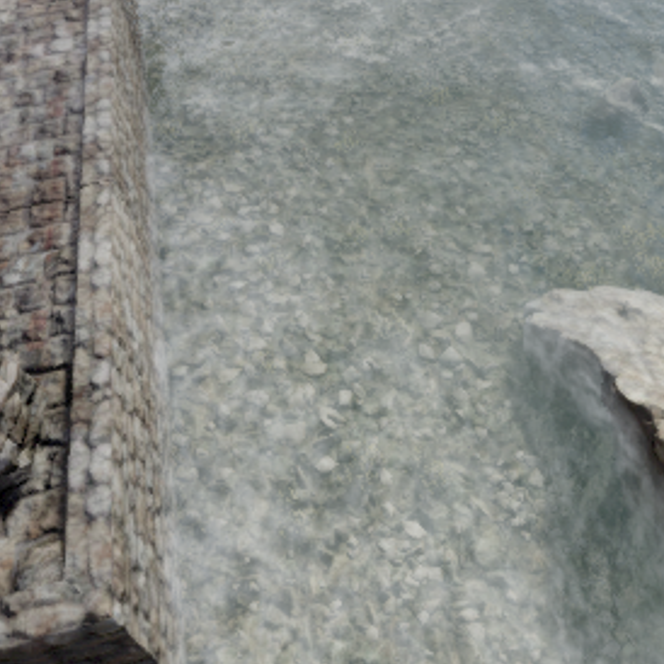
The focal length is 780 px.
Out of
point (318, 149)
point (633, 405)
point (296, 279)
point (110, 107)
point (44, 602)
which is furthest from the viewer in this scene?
point (318, 149)

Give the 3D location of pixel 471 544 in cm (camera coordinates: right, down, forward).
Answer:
(121, 173, 694)

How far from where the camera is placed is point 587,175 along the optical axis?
9528 mm

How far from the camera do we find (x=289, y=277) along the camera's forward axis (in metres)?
8.78

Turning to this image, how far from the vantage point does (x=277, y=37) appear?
1182 centimetres

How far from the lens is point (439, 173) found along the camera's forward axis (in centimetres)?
972

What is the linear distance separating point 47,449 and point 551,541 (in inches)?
164

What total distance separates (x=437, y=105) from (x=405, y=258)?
9.72 feet

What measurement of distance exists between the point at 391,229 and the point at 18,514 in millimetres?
5207

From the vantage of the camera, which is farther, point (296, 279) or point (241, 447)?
point (296, 279)

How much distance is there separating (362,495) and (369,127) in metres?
5.29

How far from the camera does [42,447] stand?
5.82 m

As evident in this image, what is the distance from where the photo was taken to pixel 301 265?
889 cm

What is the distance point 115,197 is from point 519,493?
457cm

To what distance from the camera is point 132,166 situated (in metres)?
8.41

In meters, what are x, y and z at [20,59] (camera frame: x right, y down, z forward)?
(-3.70, -3.29, 8.97)

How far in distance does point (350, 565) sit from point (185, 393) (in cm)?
234

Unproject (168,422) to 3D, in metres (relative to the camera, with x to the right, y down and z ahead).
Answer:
(-1.52, 0.78, 7.60)

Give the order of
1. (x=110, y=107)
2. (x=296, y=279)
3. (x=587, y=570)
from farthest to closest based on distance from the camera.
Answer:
(x=296, y=279) > (x=110, y=107) > (x=587, y=570)

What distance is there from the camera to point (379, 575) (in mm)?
6812

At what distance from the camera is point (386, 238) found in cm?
908

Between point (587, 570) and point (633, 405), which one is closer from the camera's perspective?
point (633, 405)

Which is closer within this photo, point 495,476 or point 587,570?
point 587,570
